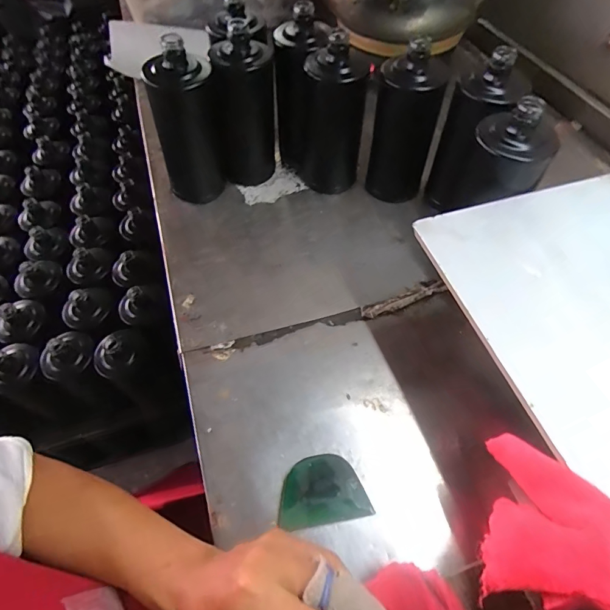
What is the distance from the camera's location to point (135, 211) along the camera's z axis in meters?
0.726

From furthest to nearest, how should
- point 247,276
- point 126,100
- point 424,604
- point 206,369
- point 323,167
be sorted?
point 126,100, point 323,167, point 247,276, point 206,369, point 424,604

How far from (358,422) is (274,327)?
0.466ft

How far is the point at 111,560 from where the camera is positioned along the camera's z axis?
0.288 meters

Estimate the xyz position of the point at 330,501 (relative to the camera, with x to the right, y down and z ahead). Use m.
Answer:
(0.023, 0.173, 0.355)

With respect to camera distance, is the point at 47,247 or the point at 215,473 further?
the point at 47,247

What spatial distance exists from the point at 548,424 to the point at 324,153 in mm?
439

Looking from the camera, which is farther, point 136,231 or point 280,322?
point 136,231

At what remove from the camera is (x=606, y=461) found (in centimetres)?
31.6

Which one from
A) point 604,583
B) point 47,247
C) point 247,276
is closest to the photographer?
point 604,583

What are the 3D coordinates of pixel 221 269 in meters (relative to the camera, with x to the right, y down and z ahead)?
(-0.107, -0.045, 0.515)

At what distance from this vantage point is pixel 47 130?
3.134 feet

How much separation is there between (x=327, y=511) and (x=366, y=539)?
3.9 centimetres

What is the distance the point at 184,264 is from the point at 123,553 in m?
0.326

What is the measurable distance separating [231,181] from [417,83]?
284mm

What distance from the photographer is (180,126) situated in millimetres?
493

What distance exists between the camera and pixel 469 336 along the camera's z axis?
45.9 cm

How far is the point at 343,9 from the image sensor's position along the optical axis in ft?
2.078

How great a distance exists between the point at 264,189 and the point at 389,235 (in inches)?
7.83

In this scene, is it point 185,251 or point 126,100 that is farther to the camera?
point 126,100

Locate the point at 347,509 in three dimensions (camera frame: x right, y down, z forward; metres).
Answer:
(0.037, 0.179, 0.353)

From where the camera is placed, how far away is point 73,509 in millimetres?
304

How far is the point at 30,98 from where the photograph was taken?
3.407ft
